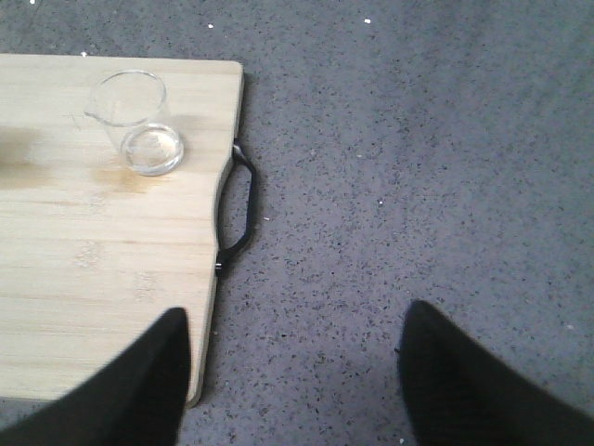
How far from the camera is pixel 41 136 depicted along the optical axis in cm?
35.4

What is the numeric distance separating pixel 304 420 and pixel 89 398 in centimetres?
22.1

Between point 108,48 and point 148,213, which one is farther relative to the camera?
point 108,48

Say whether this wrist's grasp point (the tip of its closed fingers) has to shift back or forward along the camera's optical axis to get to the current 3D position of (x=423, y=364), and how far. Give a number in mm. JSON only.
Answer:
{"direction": "back", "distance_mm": 18}

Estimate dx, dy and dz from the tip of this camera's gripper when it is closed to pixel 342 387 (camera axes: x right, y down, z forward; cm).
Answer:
(2.5, 7.6, 16.4)

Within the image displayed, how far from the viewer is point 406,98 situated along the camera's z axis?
0.40 metres

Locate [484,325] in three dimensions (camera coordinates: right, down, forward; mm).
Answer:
(121, 74, 301)

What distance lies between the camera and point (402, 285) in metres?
0.31

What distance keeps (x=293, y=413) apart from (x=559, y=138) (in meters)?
0.30

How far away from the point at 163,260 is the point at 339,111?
195mm

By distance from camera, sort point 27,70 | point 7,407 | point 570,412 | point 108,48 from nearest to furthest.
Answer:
1. point 570,412
2. point 7,407
3. point 27,70
4. point 108,48

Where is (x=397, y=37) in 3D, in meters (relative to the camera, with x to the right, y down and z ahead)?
(0.093, -0.169, 0.440)

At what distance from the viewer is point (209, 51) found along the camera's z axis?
42.8cm

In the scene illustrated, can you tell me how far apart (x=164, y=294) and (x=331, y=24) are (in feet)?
1.01

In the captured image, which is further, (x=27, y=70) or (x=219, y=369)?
(x=27, y=70)

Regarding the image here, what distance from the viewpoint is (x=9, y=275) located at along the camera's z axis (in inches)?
11.68

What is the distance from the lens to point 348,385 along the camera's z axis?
0.924 ft

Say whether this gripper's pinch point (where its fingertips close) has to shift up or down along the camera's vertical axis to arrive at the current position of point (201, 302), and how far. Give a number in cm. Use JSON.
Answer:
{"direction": "down", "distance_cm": 2.5}

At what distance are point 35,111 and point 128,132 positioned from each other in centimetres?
12.5

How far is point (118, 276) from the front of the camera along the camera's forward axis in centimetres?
29.6

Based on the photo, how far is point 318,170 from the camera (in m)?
0.36

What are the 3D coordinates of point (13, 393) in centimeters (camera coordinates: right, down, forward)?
(-16.5, 10.3, 26.3)

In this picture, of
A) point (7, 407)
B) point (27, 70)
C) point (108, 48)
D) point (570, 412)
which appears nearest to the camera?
point (570, 412)

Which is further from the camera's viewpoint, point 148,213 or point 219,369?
point 148,213

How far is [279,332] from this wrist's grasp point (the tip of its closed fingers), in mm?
186

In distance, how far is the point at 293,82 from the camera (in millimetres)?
410

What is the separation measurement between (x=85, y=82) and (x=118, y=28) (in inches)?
3.63
